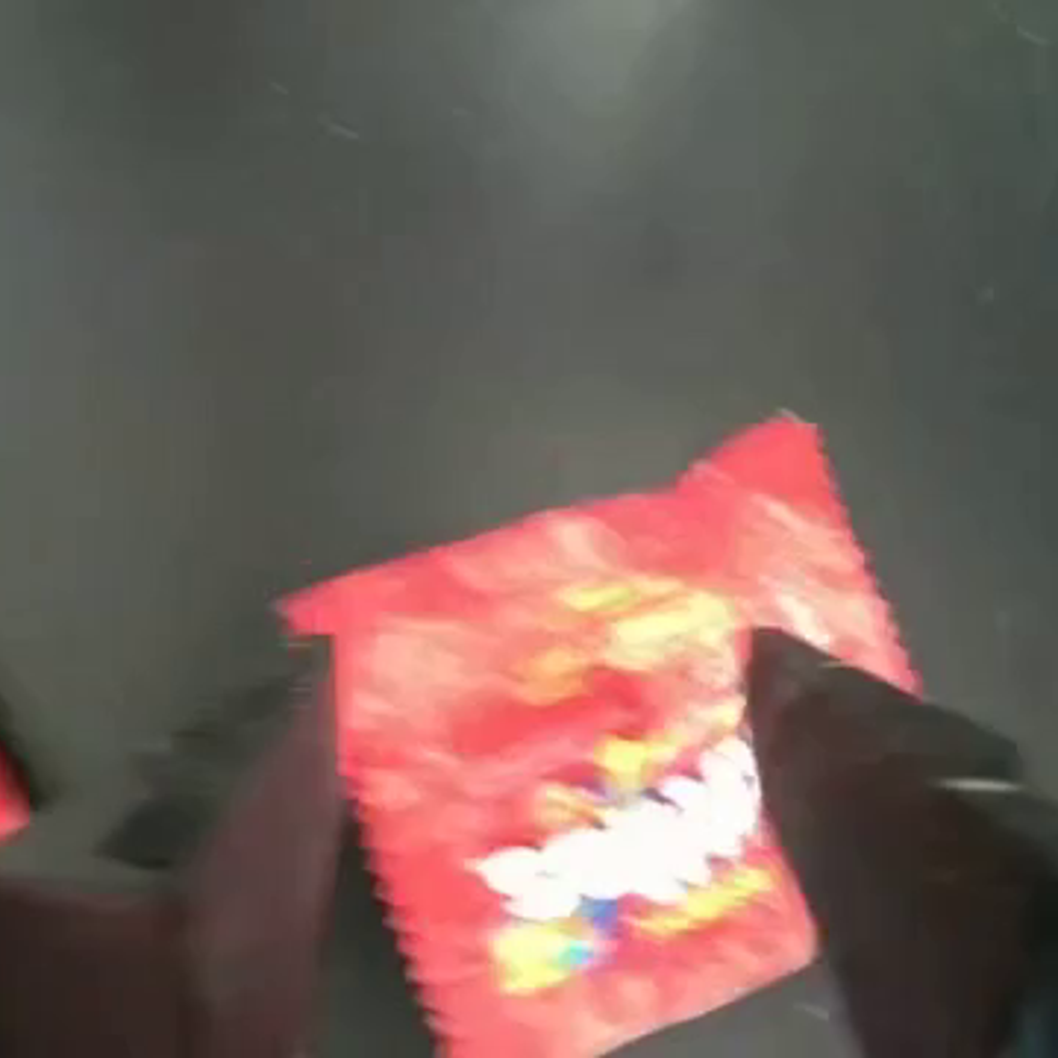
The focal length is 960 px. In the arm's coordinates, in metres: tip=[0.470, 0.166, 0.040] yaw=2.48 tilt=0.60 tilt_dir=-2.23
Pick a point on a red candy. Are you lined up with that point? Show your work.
Red candy: at (601, 721)
Where the gripper would land, going straight down: (524, 698)
Gap right in the image ~ 0.011 m
Gap up in the image ~ -0.003 m
Image right, in the arm's axes = (cos(yaw), sin(yaw)) = (cos(2.48), sin(2.48)) = (-0.789, 0.614)
Image up, in the arm's axes = (-sin(yaw), cos(yaw)) = (-0.614, -0.789)
Move = gap right * image right + gap up * image up = 0.011 * (-0.789, 0.614) + (-0.003) * (-0.614, -0.789) = (-0.007, 0.009) m
Goal = tip + move = (0.470, 0.166) + (-0.007, 0.009) = (0.463, 0.175) m
Length of the move = sqrt((-0.007)**2 + 0.009**2) = 0.011 m
Lined up (within 0.02 m)? 0.011 < 0.02, so yes
